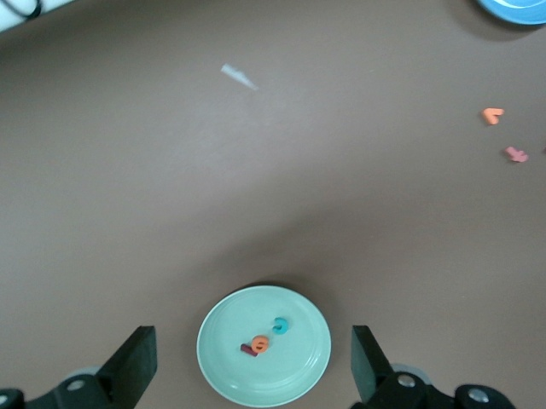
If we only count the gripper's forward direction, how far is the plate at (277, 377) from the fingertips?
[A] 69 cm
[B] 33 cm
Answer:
[B] 33 cm
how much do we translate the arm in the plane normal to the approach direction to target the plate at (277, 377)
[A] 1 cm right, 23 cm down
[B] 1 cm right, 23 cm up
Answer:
[A] 1 cm right, 23 cm down
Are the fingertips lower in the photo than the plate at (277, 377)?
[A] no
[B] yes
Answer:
[A] no
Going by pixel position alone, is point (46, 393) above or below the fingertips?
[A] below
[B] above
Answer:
[A] below
